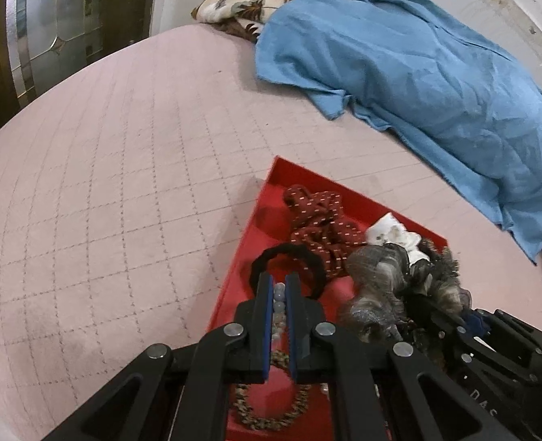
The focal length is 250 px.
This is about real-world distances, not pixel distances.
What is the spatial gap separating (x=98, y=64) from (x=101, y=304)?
0.461 metres

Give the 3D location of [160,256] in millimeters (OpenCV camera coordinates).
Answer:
(-88, 29, 183)

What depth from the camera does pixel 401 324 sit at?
137 millimetres

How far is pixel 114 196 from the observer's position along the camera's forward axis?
19.8 cm

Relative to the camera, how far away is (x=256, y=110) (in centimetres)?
33.7

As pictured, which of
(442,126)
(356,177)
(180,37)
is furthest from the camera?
(180,37)

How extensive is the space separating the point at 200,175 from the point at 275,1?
0.498 metres

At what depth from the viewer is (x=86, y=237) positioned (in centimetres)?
16.8

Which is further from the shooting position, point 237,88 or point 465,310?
point 237,88

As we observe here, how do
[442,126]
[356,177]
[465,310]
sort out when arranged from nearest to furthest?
[465,310], [356,177], [442,126]

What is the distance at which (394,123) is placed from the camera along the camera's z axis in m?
0.437

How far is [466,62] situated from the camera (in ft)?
1.232

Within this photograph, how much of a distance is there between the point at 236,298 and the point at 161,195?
0.381 feet

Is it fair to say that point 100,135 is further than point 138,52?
No

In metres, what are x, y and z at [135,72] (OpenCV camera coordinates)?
(-0.237, -0.253, 0.327)

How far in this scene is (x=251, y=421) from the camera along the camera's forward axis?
0.399 ft

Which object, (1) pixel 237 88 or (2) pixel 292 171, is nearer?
(2) pixel 292 171

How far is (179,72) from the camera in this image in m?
0.350

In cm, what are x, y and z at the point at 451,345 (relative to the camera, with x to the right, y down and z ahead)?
(9.9, 7.0, 9.7)

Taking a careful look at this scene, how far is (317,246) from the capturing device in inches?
7.88

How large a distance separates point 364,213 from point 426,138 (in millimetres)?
326

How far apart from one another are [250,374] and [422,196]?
0.392 m

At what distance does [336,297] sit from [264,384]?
3.80 inches
